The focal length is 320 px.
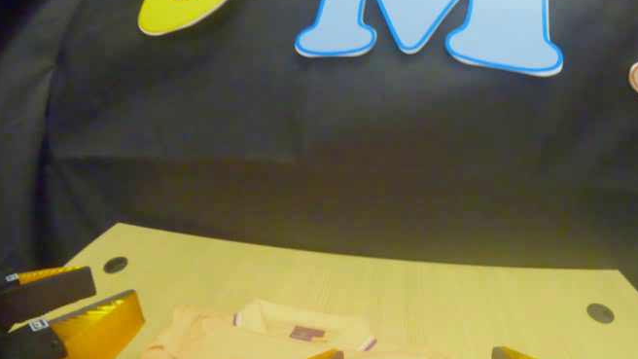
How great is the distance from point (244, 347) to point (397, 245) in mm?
289

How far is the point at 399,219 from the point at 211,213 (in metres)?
0.322

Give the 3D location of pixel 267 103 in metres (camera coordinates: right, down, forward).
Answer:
(-0.079, -0.123, 0.435)

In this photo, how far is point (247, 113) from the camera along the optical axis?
1.470ft

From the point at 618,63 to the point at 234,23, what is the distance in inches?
22.26

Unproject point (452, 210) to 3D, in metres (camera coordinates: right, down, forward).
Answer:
(0.193, 0.049, 0.420)

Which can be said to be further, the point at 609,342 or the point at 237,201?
the point at 237,201

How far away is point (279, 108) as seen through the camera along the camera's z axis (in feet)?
1.420

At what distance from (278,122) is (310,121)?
0.048 meters

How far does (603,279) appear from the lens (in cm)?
35.2

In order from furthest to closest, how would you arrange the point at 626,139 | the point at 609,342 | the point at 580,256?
1. the point at 580,256
2. the point at 626,139
3. the point at 609,342

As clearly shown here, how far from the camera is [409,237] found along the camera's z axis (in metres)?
0.455

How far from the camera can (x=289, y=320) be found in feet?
1.156

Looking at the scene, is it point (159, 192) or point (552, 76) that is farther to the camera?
point (159, 192)

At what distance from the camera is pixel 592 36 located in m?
0.260

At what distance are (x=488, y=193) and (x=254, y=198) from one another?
0.357 metres

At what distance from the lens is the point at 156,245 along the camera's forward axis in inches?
20.70

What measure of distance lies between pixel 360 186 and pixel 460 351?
0.930ft

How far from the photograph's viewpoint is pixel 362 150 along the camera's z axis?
42.1 cm

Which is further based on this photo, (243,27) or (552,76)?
(243,27)

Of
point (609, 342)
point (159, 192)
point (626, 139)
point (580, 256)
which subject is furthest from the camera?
point (159, 192)

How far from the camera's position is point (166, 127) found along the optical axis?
49.5cm

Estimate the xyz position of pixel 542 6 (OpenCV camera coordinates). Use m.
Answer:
(0.255, -0.284, 0.274)
